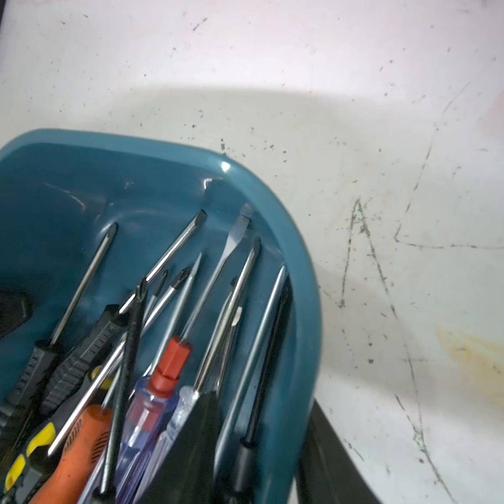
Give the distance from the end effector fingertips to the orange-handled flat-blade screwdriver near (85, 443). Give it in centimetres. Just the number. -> 9.8
